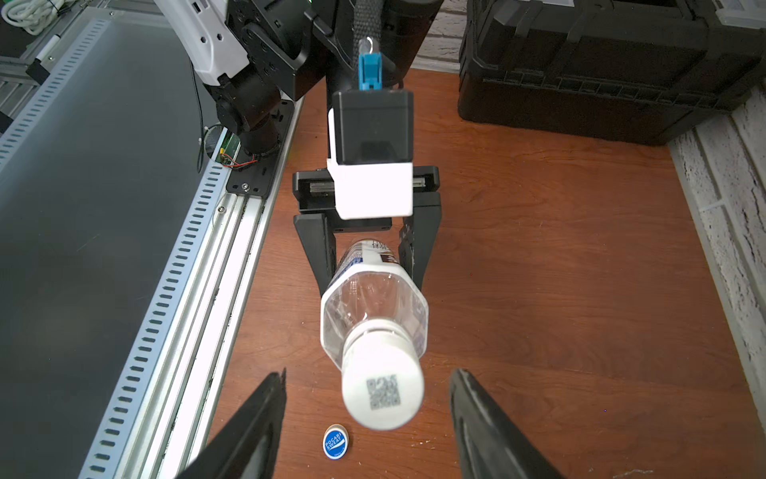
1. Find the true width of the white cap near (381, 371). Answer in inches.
1.1 in.
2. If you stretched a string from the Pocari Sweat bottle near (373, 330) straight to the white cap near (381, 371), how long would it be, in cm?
1.5 cm.
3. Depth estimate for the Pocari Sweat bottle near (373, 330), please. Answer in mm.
99 mm.
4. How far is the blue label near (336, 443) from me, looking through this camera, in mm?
327 mm.
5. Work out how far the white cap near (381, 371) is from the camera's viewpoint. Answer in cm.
8.8 cm.
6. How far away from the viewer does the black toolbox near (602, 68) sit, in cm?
39.4 cm.
